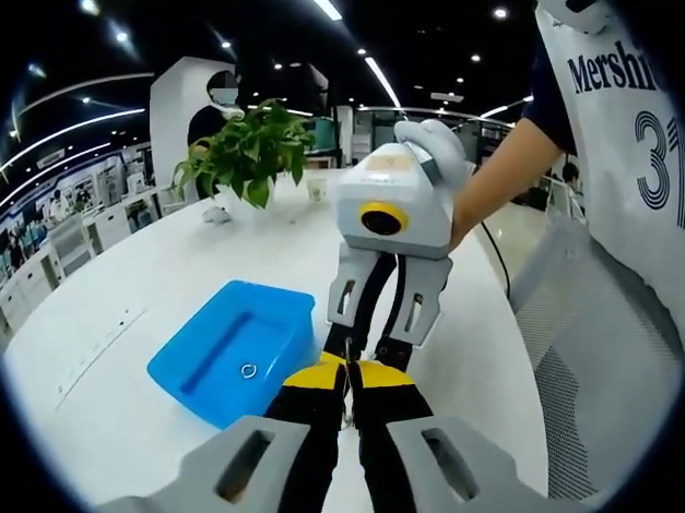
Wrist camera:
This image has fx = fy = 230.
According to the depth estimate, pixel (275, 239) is 51.6 centimeters from the camera.
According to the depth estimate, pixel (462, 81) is 317.7 centimeters from the camera.
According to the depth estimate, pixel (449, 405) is 16.6 centimeters from the camera.
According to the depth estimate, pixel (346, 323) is 15.5 centimeters from the camera.
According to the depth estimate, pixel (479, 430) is 13.4 centimeters from the camera.
